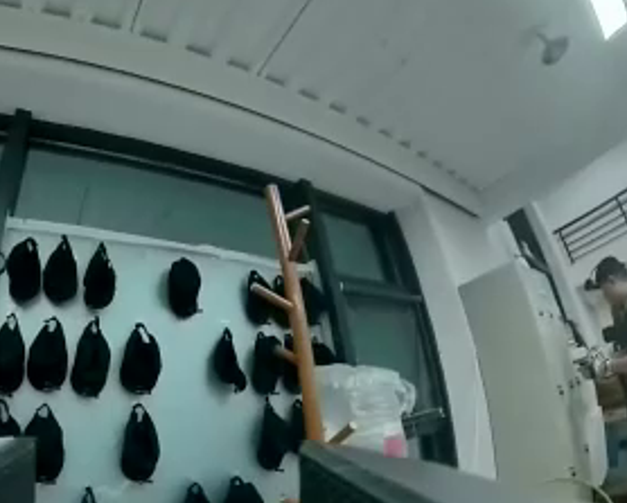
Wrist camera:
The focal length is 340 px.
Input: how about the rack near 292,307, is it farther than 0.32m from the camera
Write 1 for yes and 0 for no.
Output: 1
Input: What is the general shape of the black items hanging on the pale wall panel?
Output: Rounded and elongated, like teardrops
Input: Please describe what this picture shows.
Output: The picture shows a tilted view of an indoor room with rows of black items hanging on a pale panel in front of dark-framed windows, a wooden stand with pegs, a translucent plastic bag, and a person partly visible at the right edge.
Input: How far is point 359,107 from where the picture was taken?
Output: around 2.20m
